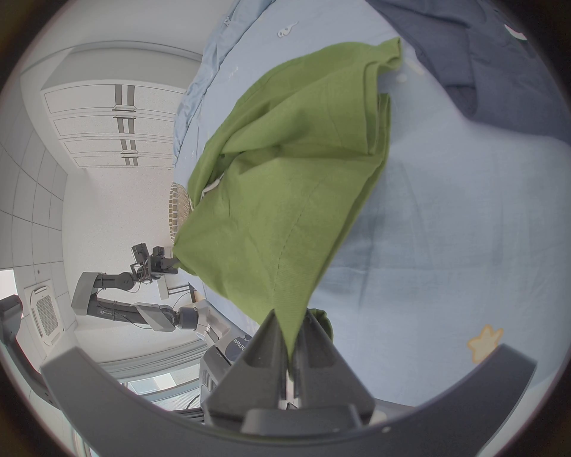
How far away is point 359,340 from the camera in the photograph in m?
0.13

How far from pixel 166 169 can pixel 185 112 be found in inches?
73.56

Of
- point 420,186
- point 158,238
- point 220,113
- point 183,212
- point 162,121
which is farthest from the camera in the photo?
point 158,238

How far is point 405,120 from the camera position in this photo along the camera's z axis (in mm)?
86

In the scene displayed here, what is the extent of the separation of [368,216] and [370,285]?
0.198 feet

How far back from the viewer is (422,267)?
0.293 ft

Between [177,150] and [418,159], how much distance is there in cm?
137.8

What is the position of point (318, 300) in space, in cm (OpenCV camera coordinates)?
(3.8, 7.9, 16.1)

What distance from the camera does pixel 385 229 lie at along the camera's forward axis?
11.0cm

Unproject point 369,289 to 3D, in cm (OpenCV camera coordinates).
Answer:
(7.5, 5.3, 12.1)

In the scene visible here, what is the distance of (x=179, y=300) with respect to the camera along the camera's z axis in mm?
2798

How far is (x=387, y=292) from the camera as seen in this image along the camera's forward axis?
0.360ft

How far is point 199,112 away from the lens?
0.53m

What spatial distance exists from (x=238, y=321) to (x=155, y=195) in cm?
273.1

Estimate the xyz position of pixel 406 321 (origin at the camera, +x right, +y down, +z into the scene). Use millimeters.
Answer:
(103, 78, 96)

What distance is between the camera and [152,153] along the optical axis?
1.49 m

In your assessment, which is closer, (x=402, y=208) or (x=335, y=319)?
(x=402, y=208)

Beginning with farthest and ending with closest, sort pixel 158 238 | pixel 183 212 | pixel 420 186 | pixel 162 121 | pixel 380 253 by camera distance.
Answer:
pixel 158 238 > pixel 162 121 > pixel 183 212 > pixel 380 253 > pixel 420 186

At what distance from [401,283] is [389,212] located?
5.7cm

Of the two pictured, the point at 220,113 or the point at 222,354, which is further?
the point at 220,113

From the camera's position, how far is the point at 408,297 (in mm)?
97

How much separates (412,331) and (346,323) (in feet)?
0.21
